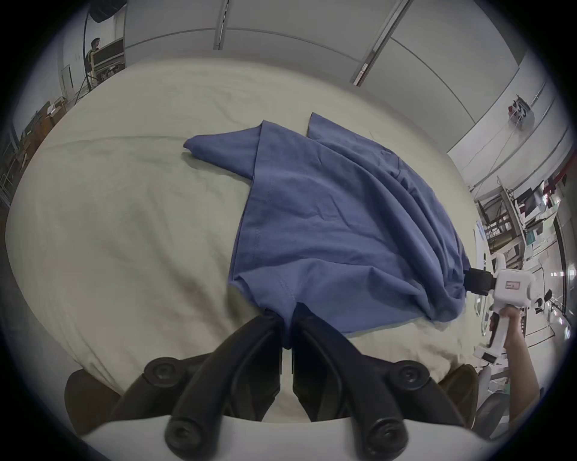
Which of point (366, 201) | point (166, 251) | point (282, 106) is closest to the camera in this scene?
point (166, 251)

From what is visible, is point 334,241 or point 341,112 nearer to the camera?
point 334,241

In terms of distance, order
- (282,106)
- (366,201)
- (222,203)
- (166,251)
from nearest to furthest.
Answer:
(166,251), (222,203), (366,201), (282,106)

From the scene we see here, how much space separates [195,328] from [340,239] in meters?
0.171

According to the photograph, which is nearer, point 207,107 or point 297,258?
point 297,258

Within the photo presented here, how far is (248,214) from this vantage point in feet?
0.533

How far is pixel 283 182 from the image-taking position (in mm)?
179

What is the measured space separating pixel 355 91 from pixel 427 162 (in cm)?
41.9

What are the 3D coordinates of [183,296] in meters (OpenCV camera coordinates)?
(-0.094, 0.059, 0.128)

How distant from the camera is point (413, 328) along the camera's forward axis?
0.173 meters

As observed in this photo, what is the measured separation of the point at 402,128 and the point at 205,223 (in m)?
0.744

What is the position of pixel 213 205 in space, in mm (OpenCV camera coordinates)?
(-77, -26, 163)

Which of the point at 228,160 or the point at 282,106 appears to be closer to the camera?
the point at 228,160

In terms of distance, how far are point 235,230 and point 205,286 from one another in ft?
0.192

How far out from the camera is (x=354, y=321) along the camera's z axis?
0.157 m

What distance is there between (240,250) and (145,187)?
13.7cm

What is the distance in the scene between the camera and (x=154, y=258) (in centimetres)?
12.8

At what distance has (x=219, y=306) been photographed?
0.428 ft

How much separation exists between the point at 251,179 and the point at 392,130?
1.643 ft

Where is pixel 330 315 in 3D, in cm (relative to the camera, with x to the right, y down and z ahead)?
(4.1, 8.3, 15.2)

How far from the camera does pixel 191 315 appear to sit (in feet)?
0.407

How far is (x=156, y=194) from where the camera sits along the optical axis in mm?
147

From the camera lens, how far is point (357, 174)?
0.211 meters
